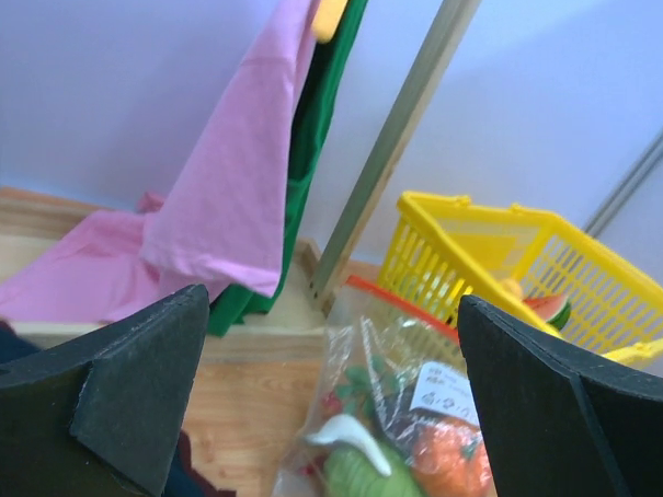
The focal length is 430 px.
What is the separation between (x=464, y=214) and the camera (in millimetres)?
675

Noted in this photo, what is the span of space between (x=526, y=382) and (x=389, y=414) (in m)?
0.33

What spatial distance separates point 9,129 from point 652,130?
1189mm

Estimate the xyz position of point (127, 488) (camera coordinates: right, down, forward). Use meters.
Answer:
(-0.047, 0.055, 0.097)

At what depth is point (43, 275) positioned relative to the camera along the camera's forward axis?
0.53 meters

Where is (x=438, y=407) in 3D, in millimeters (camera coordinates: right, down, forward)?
(100, 149, 399)

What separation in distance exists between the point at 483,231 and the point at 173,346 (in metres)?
0.69

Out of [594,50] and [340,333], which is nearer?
[340,333]

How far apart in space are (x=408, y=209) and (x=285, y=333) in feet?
0.75

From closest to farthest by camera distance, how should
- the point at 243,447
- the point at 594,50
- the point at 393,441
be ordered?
the point at 393,441
the point at 243,447
the point at 594,50

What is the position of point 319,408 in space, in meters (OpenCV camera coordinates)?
(-0.012, 0.166, 0.441)

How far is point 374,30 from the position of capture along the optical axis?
0.66m

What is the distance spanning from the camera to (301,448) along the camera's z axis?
0.45 metres

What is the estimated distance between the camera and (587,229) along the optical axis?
3.273 ft

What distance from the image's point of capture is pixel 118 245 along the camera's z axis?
0.58 meters

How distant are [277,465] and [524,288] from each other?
0.63 m

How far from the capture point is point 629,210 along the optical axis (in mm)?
933

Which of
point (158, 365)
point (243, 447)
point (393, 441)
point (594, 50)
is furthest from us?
point (594, 50)

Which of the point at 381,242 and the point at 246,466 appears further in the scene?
the point at 381,242

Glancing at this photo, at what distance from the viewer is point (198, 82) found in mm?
648

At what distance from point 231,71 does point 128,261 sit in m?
0.32

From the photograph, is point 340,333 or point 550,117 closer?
point 340,333

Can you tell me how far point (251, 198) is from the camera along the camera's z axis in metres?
0.33
